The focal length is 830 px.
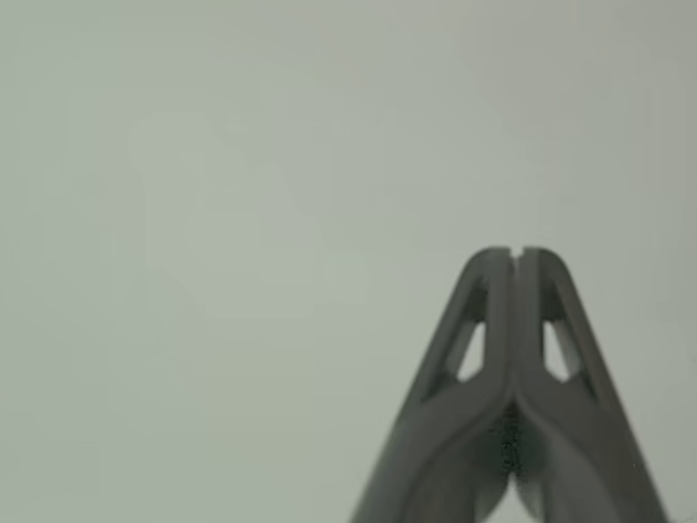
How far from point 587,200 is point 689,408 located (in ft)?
1.009

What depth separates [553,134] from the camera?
708 mm

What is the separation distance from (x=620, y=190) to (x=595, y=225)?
4.4 cm

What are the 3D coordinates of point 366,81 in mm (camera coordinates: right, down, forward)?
(15, -154, 703)

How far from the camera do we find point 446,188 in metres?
0.753

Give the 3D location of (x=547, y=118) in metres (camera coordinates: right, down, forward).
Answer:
(0.171, -0.127, 0.699)

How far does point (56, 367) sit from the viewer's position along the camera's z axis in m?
0.928

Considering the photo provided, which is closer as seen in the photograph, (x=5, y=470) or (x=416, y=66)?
(x=416, y=66)

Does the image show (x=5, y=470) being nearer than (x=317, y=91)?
No

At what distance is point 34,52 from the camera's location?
725 millimetres

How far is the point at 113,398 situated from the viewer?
94.9cm

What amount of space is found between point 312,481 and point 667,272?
0.482 meters

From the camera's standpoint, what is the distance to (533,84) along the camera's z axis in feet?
2.244

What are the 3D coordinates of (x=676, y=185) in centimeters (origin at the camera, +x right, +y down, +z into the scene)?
(30.0, -7.1, 72.1)

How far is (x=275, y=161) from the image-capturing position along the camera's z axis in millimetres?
759

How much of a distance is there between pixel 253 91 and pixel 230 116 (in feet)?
0.107

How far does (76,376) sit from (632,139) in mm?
617

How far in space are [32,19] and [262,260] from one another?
0.916ft

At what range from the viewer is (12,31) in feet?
2.351

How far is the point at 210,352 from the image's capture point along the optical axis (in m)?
0.897
